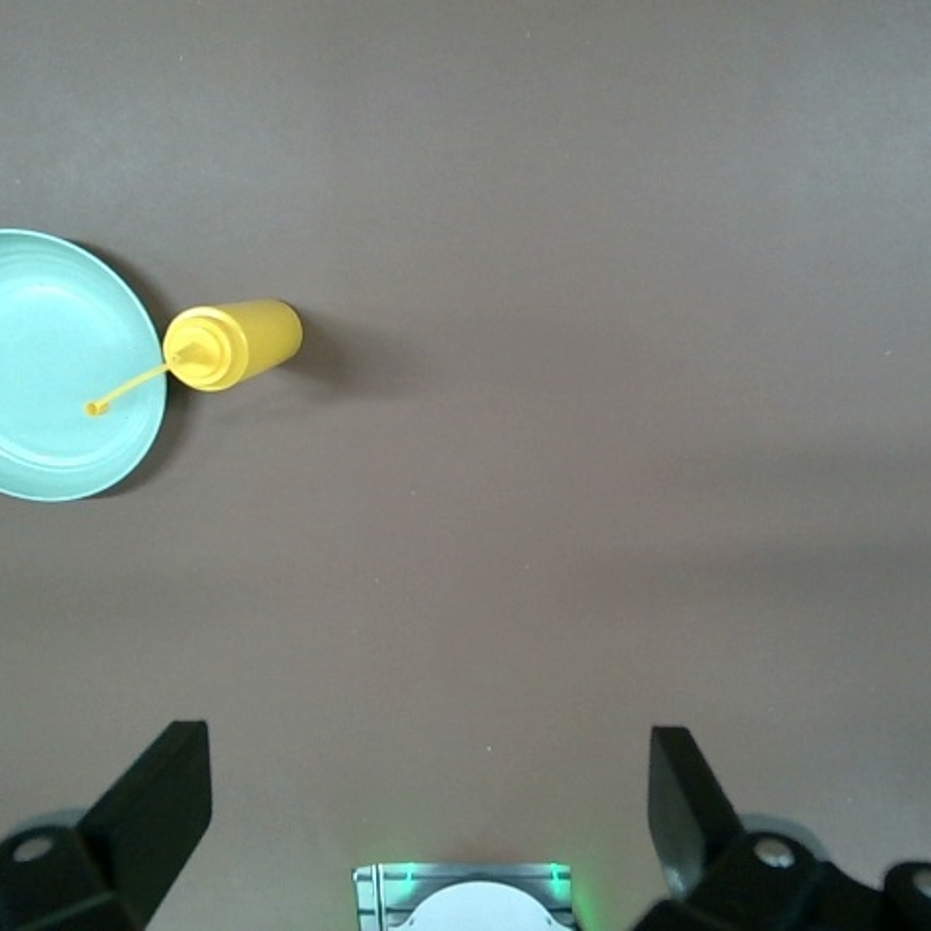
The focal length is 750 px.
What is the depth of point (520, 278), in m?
0.543
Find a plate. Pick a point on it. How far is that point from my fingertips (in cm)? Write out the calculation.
Where the fingertips would meet: at (436, 742), depth ≈ 16.4 cm
Plate: at (18, 328), depth ≈ 55.5 cm
Ahead = object depth − fingertip depth = 55.5 − 16.4 = 39.1 cm
Right of the fingertips ≈ -33.8 cm
Down from the fingertips ≈ -16.4 cm
Total distance = √(ahead² + right² + down²) = √(39.1² + (-33.8)² + (-16.4)²) = 54.2 cm
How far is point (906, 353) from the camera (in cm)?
55.2
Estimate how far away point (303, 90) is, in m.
0.514
